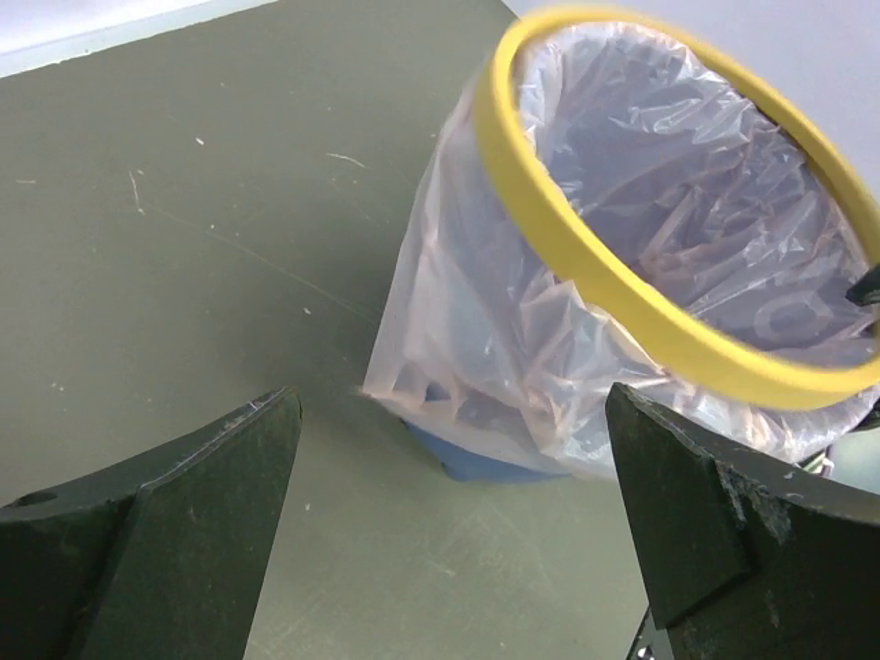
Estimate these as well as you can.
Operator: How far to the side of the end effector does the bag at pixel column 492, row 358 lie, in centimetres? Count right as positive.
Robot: 1.9
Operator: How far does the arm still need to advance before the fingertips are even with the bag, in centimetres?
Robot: 6.4
